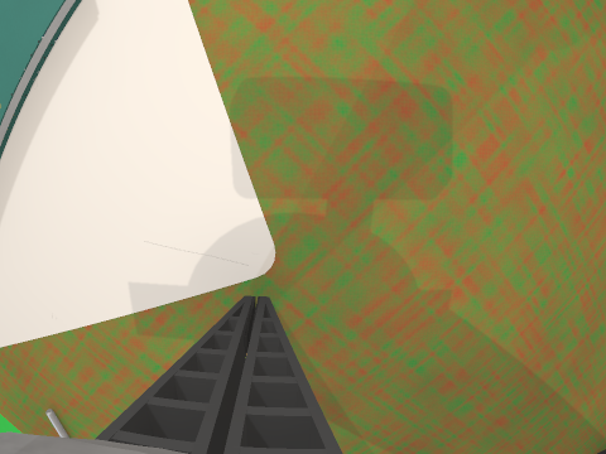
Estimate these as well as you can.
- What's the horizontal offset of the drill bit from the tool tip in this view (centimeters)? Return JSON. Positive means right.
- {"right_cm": -11.8}
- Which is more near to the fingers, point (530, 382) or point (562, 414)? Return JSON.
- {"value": "point (530, 382)"}
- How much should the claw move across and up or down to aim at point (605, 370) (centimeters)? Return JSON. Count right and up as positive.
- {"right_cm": 21.1, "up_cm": -6.5}
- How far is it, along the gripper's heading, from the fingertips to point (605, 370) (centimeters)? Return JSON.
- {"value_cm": 0.6}
